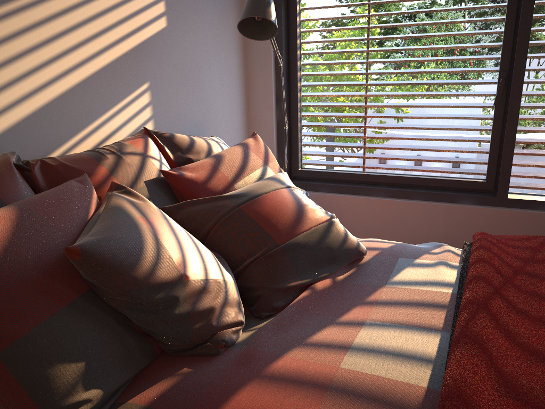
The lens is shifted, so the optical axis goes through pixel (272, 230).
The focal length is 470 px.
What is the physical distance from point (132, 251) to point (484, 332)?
930mm

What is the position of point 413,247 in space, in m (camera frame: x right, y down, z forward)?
(0.62, 0.07, 2.07)

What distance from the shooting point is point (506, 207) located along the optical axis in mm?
2895

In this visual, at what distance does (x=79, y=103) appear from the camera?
199cm

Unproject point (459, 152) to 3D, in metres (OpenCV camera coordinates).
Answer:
(1.20, -0.50, 3.03)

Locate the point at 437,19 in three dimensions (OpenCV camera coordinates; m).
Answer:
(1.00, -1.27, 2.85)

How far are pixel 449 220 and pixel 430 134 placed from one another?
22.6 inches

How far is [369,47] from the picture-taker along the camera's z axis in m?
3.06

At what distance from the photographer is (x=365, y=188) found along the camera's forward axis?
324 centimetres

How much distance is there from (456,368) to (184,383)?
0.65 metres

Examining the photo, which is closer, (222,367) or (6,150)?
(222,367)

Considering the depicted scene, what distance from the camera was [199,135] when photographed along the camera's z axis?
283 centimetres

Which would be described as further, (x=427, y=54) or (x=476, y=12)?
(x=427, y=54)

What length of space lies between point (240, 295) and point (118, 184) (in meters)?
0.60

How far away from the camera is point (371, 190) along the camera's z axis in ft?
10.6

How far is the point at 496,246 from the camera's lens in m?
1.84

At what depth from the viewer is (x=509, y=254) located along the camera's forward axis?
5.86ft

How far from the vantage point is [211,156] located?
2.11 meters

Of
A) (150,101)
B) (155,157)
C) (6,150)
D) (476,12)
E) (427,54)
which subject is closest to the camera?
(6,150)

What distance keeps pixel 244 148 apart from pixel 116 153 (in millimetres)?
636

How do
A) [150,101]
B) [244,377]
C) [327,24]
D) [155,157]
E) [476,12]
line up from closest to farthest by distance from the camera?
[244,377], [155,157], [150,101], [476,12], [327,24]

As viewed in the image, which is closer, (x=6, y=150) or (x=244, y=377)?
(x=244, y=377)

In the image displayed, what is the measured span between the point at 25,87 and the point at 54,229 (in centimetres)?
79
